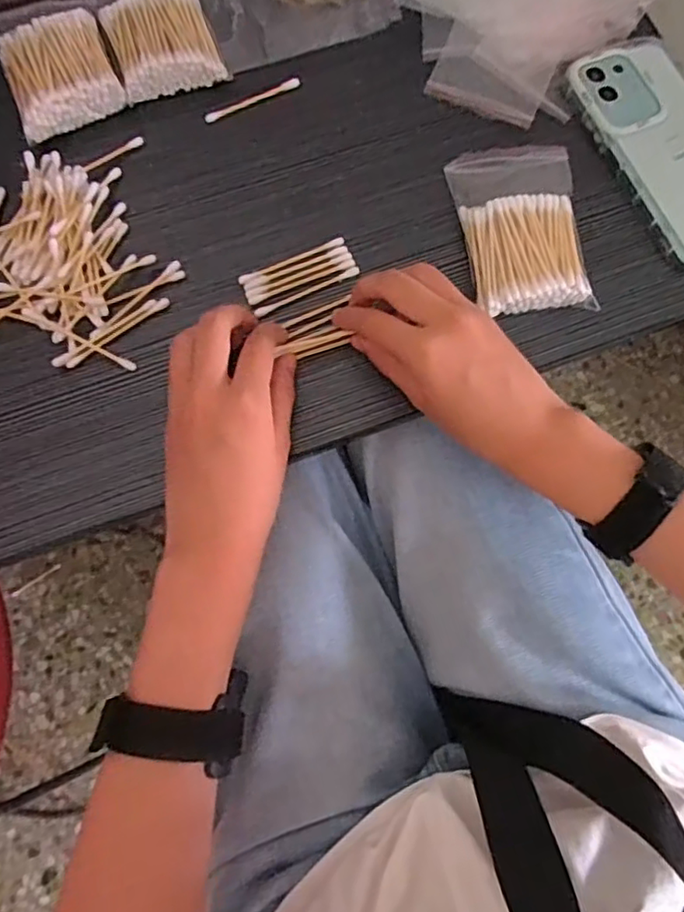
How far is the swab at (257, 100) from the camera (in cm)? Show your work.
Edge pixels: (204, 120), (300, 81)
Physical span ≈ 7.1 cm
Apparent span = √((300 − 204)² + (120 − 81)²) = 104 px
Focal length ≈ 620 px
Distance = focal length × physical span ÷ apparent span = 620 × 7.1 ÷ 104 = 42.3 cm
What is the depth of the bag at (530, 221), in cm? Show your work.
Edge pixels: (501, 149), (533, 312)
Physical span ≈ 10.2 cm
Apparent span = √((533 − 501)² + (312 − 149)²) = 166 px
Distance = focal length × physical span ÷ apparent span = 620 × 10.2 ÷ 166 = 38.1 cm
